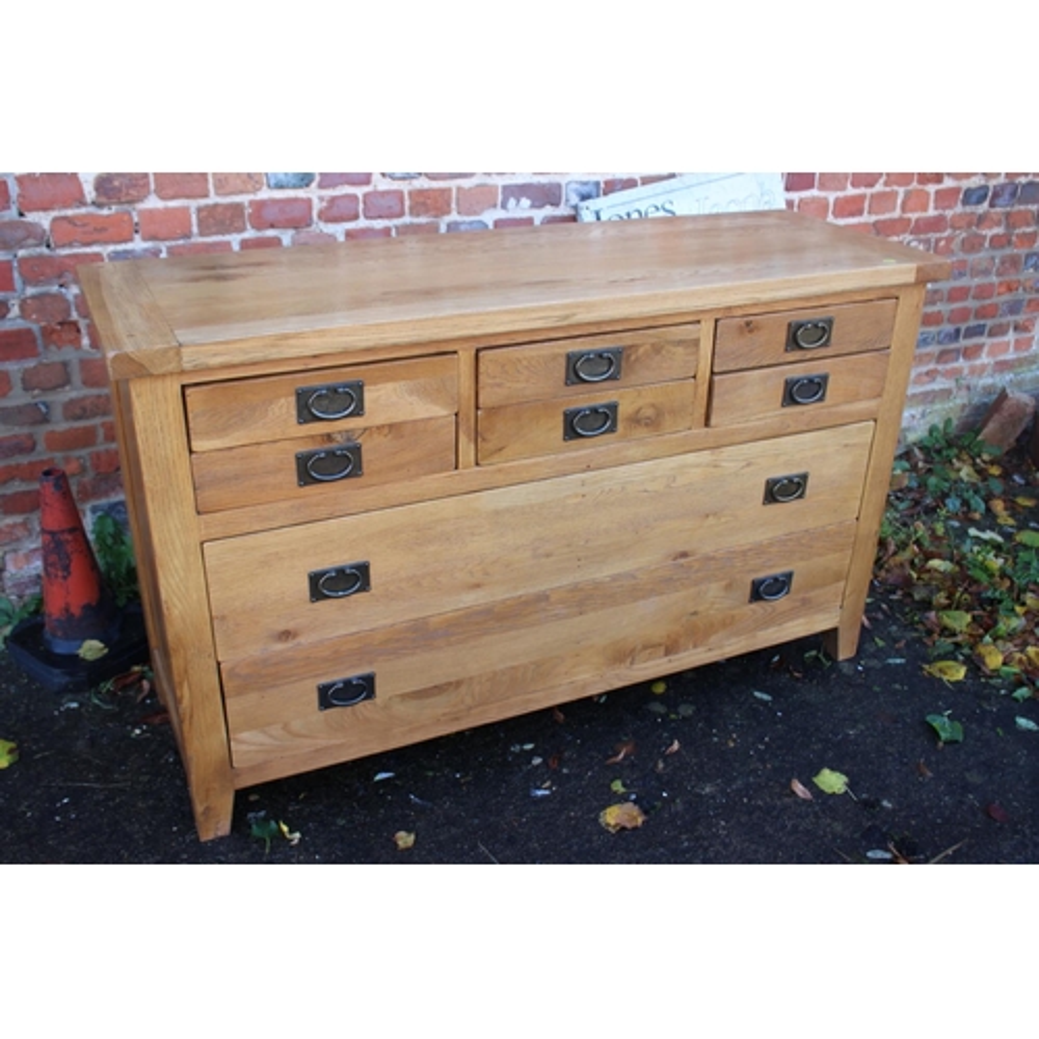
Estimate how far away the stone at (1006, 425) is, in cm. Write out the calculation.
Edge pixels: (1022, 393), (990, 451)
Real size ≈ 27.6 cm
Size in pixels = √((1022 - 990)² + (451 - 393)²) = 66 px
Focal length ≈ 1070 px
Depth = focal length × real size / size in pixels = 1070 × 27.6 / 66 = 447.5 cm
